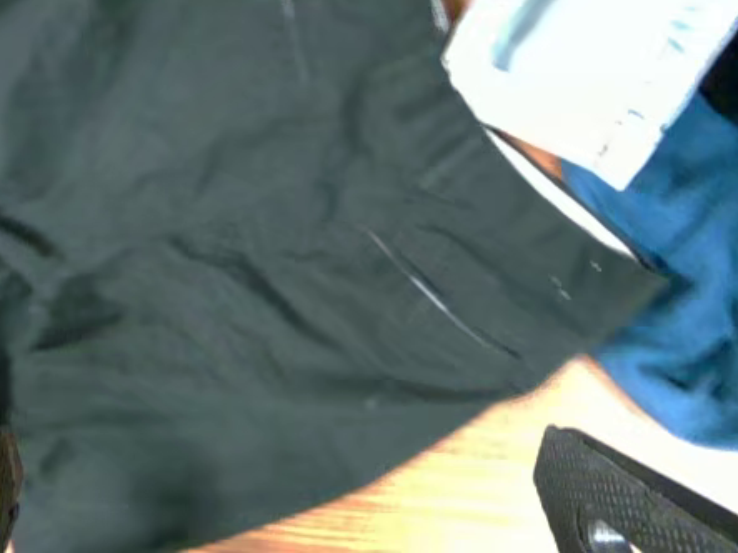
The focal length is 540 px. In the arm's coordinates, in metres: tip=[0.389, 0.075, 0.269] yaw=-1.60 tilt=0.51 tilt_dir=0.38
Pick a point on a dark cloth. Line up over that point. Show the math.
Dark cloth: at (279, 275)
Where the gripper would land: (380, 321)
Offset right in the image ~ -0.072 m
Offset up in the image ~ 0.030 m
Image right, in the arm's axes = (cos(yaw), sin(yaw)) = (cos(-1.60), sin(-1.60)) = (-0.029, -1.000)
Image up, in the arm's axes = (-sin(yaw), cos(yaw)) = (1.000, -0.029)
Move = offset right * image right + offset up * image up = -0.072 * (-0.029, -1.000) + 0.030 * (1.000, -0.029) = (0.032, 0.071) m
Goal = tip + move = (0.389, 0.075) + (0.032, 0.071) = (0.421, 0.146) m
Length of the move = sqrt(0.032**2 + 0.071**2) = 0.078 m
Lined up before moving (within 0.02 m)? 0.078 >= 0.02, so no
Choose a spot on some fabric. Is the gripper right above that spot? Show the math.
Fabric: at (592, 34)
Where the gripper would land: (380, 321)
Offset right in the image ~ 0.122 m
Offset up in the image ~ 0.170 m
Image right, in the arm's axes = (cos(yaw), sin(yaw)) = (cos(-1.60), sin(-1.60)) = (-0.029, -1.000)
Image up, in the arm's axes = (-sin(yaw), cos(yaw)) = (1.000, -0.029)
Move = offset right * image right + offset up * image up = 0.122 * (-0.029, -1.000) + 0.170 * (1.000, -0.029) = (0.166, -0.127) m
Goal = tip + move = (0.389, 0.075) + (0.166, -0.127) = (0.555, -0.052) m
Length of the move = sqrt(0.166**2 + (-0.127)**2) = 0.209 m
Lined up (within 0.02 m)? 0.209 >= 0.02, so no
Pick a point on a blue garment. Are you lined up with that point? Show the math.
Blue garment: at (718, 358)
Where the gripper would land: (380, 321)
Offset right in the image ~ 0.192 m
Offset up in the image ~ -0.016 m
Image right, in the arm's axes = (cos(yaw), sin(yaw)) = (cos(-1.60), sin(-1.60)) = (-0.029, -1.000)
Image up, in the arm's axes = (-sin(yaw), cos(yaw)) = (1.000, -0.029)
Move = offset right * image right + offset up * image up = 0.192 * (-0.029, -1.000) + (-0.016) * (1.000, -0.029) = (-0.022, -0.192) m
Goal = tip + move = (0.389, 0.075) + (-0.022, -0.192) = (0.367, -0.117) m
Length of the move = sqrt((-0.022)**2 + (-0.192)**2) = 0.193 m
Lined up (within 0.02 m)? 0.193 >= 0.02, so no
